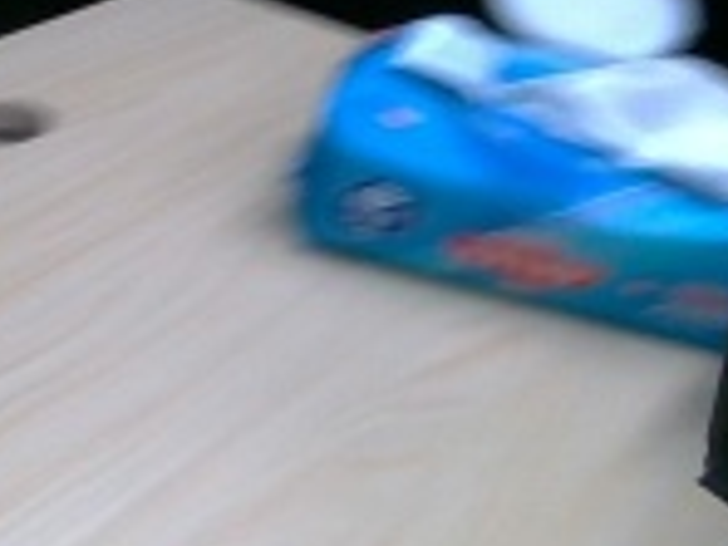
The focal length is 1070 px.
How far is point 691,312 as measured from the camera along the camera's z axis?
460 mm

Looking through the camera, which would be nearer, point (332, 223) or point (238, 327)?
point (238, 327)

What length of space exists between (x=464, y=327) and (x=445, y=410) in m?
0.055

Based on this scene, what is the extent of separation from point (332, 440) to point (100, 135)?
23.5 cm

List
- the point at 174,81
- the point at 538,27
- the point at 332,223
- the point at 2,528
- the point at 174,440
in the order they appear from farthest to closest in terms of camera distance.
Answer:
the point at 174,81 → the point at 538,27 → the point at 332,223 → the point at 174,440 → the point at 2,528

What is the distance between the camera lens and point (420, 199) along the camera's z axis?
45.7 centimetres

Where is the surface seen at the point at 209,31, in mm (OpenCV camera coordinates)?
(-98, -154, 674)

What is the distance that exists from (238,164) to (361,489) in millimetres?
217

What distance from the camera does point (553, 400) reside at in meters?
0.432

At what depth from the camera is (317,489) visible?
0.370 meters

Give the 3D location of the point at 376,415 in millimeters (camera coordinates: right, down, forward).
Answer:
(3, 52, 406)

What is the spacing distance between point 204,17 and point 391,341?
337mm

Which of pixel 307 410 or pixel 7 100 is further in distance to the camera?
pixel 7 100

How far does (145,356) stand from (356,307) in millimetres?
96

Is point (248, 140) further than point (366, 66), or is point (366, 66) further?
point (248, 140)

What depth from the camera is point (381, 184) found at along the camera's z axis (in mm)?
458

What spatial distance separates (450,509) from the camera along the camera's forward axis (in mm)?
376

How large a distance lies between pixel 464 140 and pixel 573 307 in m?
0.082

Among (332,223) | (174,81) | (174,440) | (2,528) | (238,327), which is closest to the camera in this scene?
(2,528)

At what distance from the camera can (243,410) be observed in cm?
39.5

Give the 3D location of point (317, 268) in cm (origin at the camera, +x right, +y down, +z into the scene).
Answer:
(-2.1, -0.2, 47.8)

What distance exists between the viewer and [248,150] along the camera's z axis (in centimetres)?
55.3

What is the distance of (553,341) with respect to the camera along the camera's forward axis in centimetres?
46.3
